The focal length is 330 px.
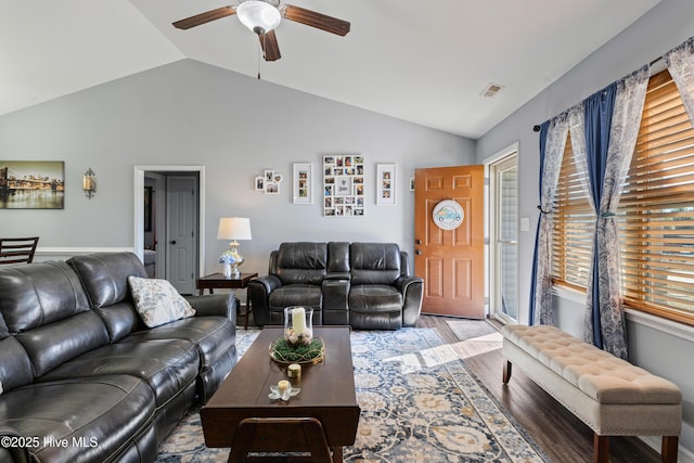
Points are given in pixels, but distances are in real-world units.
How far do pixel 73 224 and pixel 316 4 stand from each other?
4594 millimetres

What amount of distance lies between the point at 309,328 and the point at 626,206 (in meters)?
2.15

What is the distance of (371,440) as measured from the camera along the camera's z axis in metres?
1.80

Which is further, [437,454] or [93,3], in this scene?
[93,3]

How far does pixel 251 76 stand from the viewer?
471 centimetres

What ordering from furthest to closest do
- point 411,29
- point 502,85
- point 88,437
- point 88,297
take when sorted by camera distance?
point 502,85
point 411,29
point 88,297
point 88,437

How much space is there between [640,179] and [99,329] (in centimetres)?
347

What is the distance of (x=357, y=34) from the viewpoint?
2.89m

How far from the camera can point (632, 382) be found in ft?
5.19

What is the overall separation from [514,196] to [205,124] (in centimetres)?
434

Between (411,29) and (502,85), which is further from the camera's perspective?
(502,85)

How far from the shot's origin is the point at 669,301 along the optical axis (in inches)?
71.6

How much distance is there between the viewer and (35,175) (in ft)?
15.5

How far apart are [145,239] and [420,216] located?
197 inches

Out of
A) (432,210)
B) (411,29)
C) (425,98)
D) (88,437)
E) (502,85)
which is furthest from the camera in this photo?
(432,210)

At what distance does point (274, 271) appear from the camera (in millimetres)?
4410

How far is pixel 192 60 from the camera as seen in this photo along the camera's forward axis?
4.69 metres

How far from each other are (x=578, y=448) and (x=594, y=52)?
2600mm

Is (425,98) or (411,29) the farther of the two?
(425,98)

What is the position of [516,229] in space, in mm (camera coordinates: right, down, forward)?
(1872, -24, 3602)

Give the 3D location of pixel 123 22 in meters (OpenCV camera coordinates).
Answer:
(-2.47, -2.31, 3.60)

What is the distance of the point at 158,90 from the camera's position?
15.5ft

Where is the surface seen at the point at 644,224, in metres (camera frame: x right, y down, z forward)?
(1.78, -0.04, 1.96)
